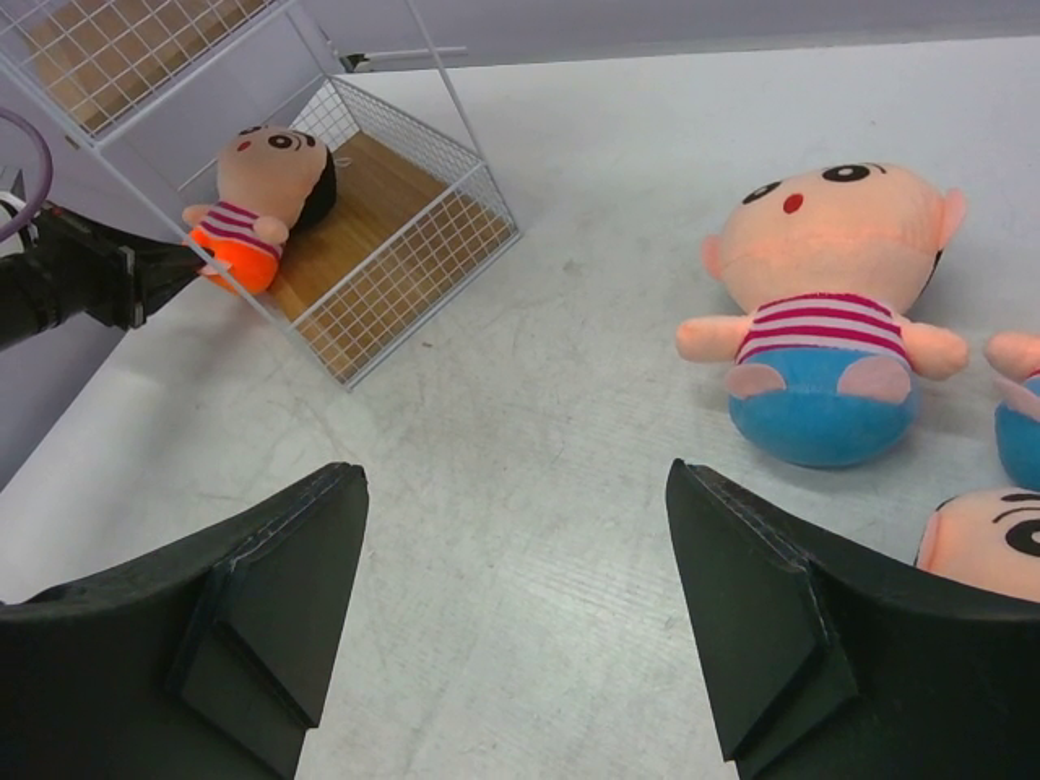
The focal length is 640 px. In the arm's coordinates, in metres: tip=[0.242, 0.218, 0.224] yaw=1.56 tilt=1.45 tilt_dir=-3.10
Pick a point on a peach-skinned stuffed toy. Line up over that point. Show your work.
Peach-skinned stuffed toy: at (829, 252)
Going straight down, the gripper lands at: (680, 648)
Error right in the image ≈ 0.111 m
Error up in the image ≈ 0.164 m
Image right, in the arm's axes = (cos(yaw), sin(yaw)) = (cos(1.56), sin(1.56)) = (0.011, 1.000)
Image up, in the arm's axes = (-sin(yaw), cos(yaw)) = (-1.000, 0.011)
Move = error right × image right + error up × image up = 0.111 × (0.011, 1.000) + 0.164 × (-1.000, 0.011) = (-0.163, 0.113) m
Target = tip + move = (0.242, 0.218) + (-0.163, 0.113) = (0.079, 0.331) m
Length of the move = √((-0.163)² + 0.113²) = 0.198 m
Lined up already (within 0.02 m)? 0.198 ≥ 0.02, so no
